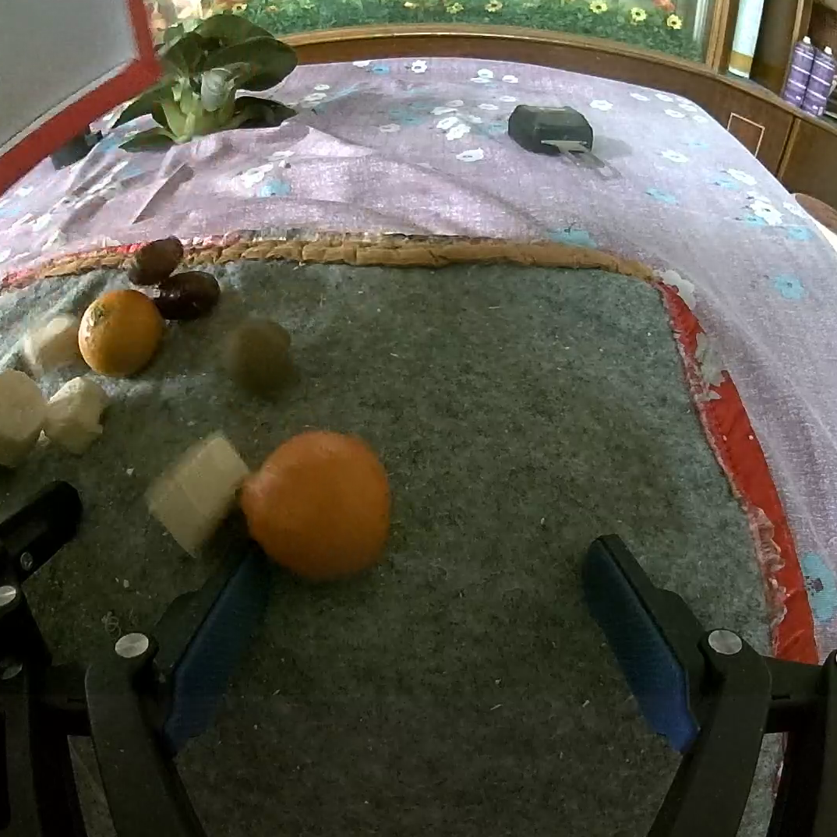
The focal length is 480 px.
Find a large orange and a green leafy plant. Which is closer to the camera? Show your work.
Large orange: at (317, 500), depth: about 9.7 cm
Green leafy plant: at (226, 54), depth: about 26.8 cm
Comparison: 9.7 < 26.8
Closer to the camera: large orange
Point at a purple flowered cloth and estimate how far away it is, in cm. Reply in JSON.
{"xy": [416, 173], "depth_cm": 22.5}
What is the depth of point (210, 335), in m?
0.169
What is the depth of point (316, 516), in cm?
9.7
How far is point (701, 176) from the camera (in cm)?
27.0
